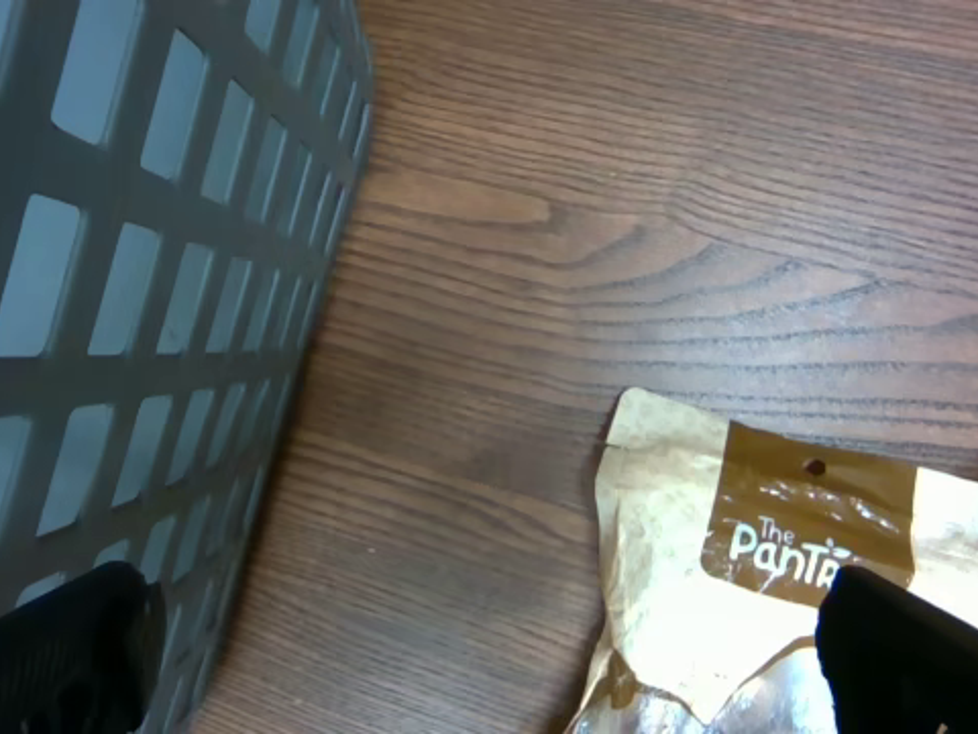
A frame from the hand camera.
Shift needed to aim at the grey basket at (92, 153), excluding any forward motion? (in meters) -> Left 0.064m / up 0.056m
What's the lateral misalignment of the tan snack bag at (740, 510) relative to the jaws? (in meters) -> Right 0.099m
remaining fingertip advance to the tan snack bag? (in meters) -> 0.122m
